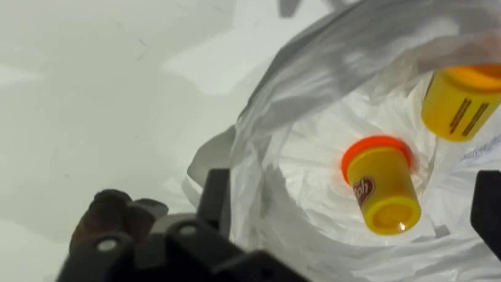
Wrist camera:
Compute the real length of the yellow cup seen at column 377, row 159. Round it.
That's around 7 centimetres.
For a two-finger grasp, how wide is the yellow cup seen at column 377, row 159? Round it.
Something like 4 centimetres.
